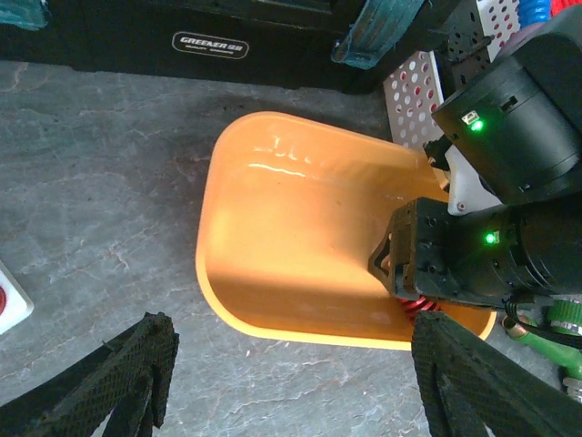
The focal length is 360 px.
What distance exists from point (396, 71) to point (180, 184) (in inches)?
9.85

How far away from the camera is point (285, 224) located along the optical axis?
31.8cm

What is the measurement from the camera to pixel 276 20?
26.7 cm

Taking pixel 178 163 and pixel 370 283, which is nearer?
pixel 178 163

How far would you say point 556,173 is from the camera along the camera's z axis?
15.7 cm

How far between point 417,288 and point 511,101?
11.7 cm

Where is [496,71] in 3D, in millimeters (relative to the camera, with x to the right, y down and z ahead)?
(85, -65, 150)

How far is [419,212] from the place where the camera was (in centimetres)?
23.6

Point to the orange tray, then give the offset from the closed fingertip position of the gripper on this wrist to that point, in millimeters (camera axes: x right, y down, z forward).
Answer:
(291, 237), offset (-5, -21, 221)

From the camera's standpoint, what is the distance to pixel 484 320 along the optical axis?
0.269 meters

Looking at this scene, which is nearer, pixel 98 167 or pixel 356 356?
pixel 98 167

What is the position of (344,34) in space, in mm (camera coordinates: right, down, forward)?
(38, -150, 281)

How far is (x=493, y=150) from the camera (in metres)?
0.166

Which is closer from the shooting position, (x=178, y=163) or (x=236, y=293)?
(x=236, y=293)

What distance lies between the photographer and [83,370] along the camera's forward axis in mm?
63

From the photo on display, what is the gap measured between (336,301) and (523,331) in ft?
0.642

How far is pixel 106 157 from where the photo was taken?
28.5 centimetres

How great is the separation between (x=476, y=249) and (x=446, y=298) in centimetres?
3.8
